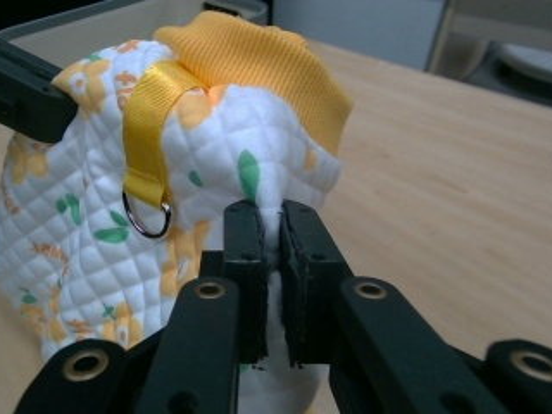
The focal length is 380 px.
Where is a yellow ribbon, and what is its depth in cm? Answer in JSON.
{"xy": [166, 81], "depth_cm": 11.8}
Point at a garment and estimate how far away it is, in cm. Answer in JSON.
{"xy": [90, 280], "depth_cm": 16.0}
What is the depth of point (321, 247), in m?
0.082
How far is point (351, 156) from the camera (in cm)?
35.2
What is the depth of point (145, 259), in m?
0.149
